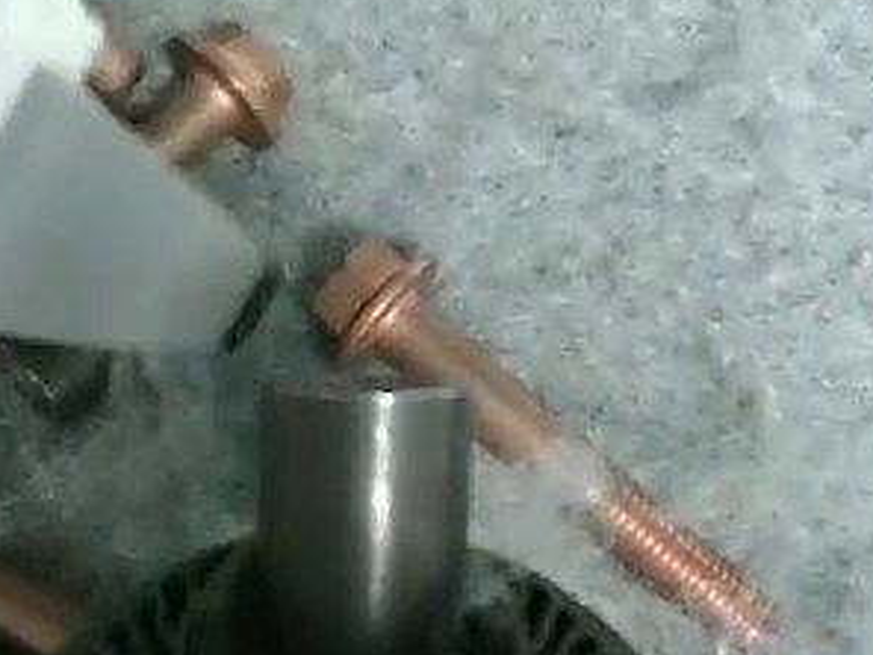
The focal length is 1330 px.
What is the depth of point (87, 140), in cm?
12.9
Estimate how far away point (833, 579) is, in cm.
17.4
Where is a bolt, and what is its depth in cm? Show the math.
Pixel: (378, 311)
Endpoints: (343, 265), (697, 616)
Size in the image = √((697 - 343)² + (616 - 265)²) = 499 px
Actual size ≈ 6.3 cm
Distance from the camera = focal length · actual size / size in the image = 1330 · 6.3 / 499 = 16.8 cm
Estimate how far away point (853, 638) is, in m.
0.172
